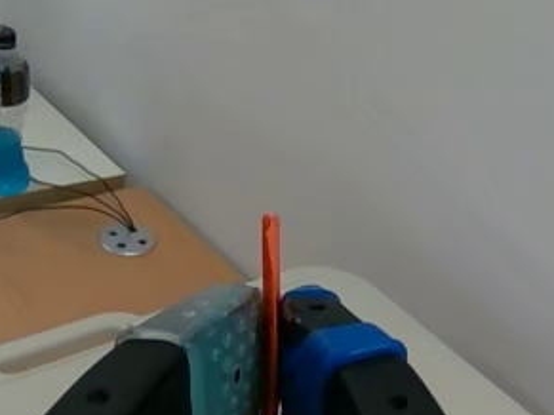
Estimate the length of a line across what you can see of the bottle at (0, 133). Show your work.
Physical size ≈ 22.5 cm
Edge pixels: (0, 25), (0, 195)
Size in the image = 195 − 25 = 170 px
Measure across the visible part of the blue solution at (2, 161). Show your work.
Physical size ≈ 9.0 cm
Edge pixels: (2, 128), (2, 195)
Size in the image = 195 − 128 = 67 px
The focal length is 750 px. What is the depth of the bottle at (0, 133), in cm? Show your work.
Distance from the camera = focal length × physical size / size in the image = 750 × 22.5 / 170 = 99.3 cm
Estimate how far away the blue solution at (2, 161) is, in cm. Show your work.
Distance from the camera = focal length × physical size / size in the image = 750 × 9.0 / 67 = 100.7 cm
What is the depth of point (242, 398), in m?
0.120
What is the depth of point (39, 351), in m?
0.535
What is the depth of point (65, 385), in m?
0.504
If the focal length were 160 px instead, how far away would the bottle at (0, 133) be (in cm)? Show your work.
Distance from the camera = focal length × physical size / size in the image = 160 × 22.5 / 170 = 21.2 cm
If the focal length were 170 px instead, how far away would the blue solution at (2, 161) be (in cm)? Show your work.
Distance from the camera = focal length × physical size / size in the image = 170 × 9.0 / 67 = 22.8 cm
